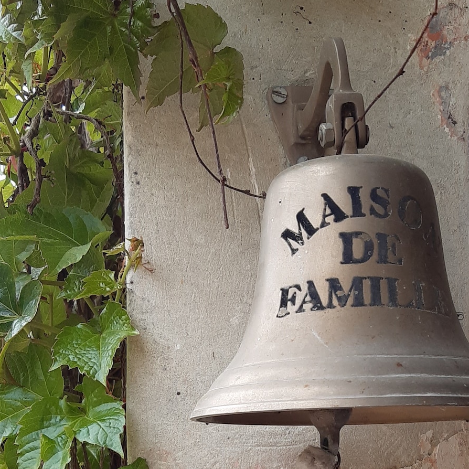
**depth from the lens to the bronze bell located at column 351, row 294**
23.3 in

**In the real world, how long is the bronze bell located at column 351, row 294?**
8.5 in

